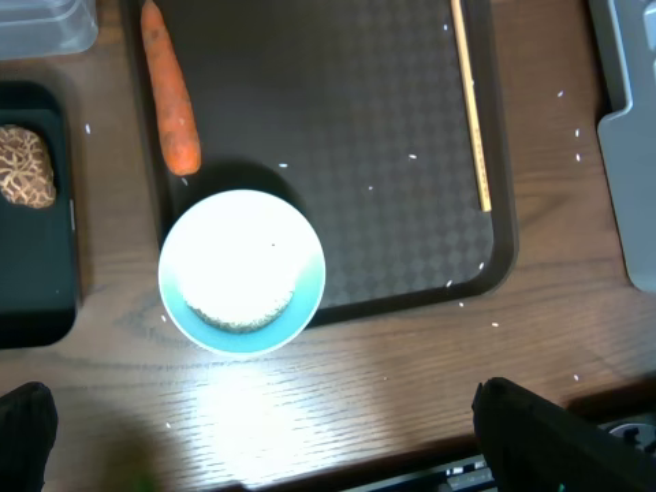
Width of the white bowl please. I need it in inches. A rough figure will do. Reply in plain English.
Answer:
5 inches wide.
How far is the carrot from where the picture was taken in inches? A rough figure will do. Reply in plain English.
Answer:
The carrot sits about 13 inches away.
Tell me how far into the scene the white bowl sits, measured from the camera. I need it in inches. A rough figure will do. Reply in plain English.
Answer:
Looks like 14 inches.
